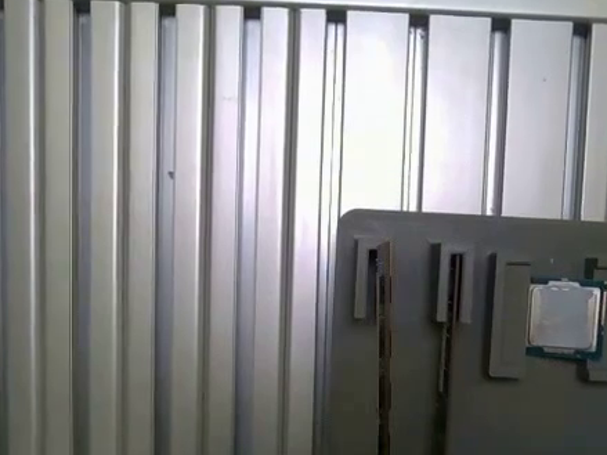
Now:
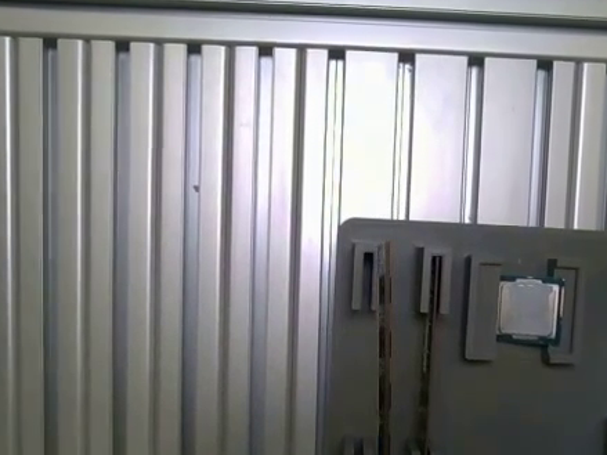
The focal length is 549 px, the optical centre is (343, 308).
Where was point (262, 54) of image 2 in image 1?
[248, 15]
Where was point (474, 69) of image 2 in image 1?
[499, 34]
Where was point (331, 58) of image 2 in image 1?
[329, 20]
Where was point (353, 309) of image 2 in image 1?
[356, 315]
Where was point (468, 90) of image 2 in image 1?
[491, 58]
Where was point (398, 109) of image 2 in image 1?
[409, 81]
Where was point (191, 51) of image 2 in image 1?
[164, 12]
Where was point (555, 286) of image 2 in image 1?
[595, 290]
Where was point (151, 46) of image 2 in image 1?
[116, 5]
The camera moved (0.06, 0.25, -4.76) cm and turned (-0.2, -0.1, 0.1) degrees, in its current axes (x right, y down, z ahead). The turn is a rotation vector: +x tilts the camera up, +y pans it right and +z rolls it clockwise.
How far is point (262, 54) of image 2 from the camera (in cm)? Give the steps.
In image 1: (248, 15)
Lens distortion: small
Without the rotation = (248, 15) rotated by (0.2, 0.1, -0.1) degrees = (248, 13)
Parallax in y = 13 - 54 = -41 px
Pixels from centre = 13 - 308 = -295 px
Depth = (focal length · move down - pixels from centre · move ahead) / parallax = (549 · 0.25 - (-295) · (-4.76)) / (-41) = (137.25 - 1404.2) / (-41) = -1266.95 / (-41) = 30.9 cm
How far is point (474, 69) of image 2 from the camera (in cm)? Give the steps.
In image 1: (499, 34)
Lens distortion: small
Without the rotation = (499, 34) rotated by (0.2, 0.1, -0.1) degrees = (500, 31)
Parallax in y = 31 - 69 = -38 px
Pixels from centre = 31 - 308 = -277 px
Depth = (focal length · move down - pixels from centre · move ahead) / parallax = (549 · 0.25 - (-277) · (-4.76)) / (-38) = (137.25 - 1318.52) / (-38) = -1181.27 / (-38) = 31.1 cm
